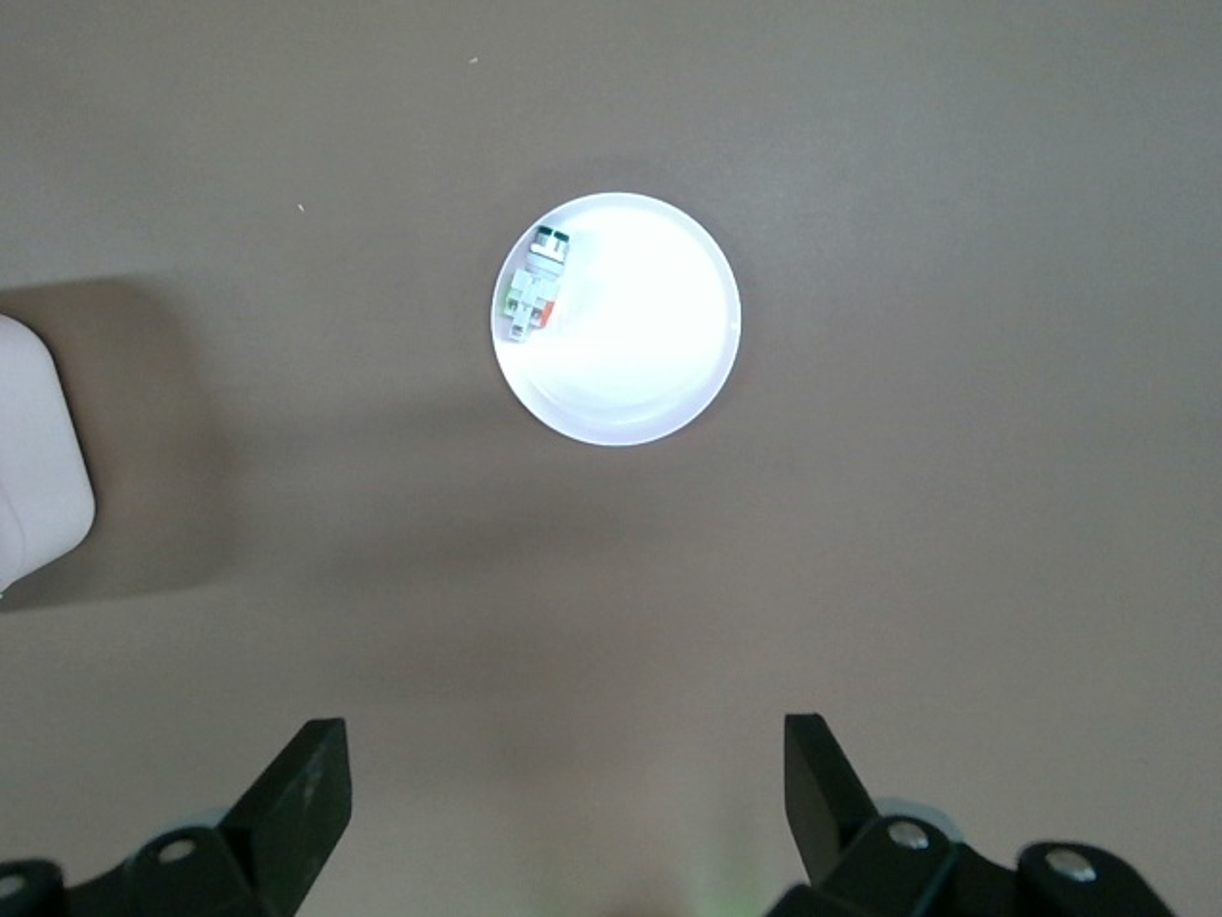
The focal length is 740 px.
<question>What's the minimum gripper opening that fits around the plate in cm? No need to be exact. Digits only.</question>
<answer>18</answer>
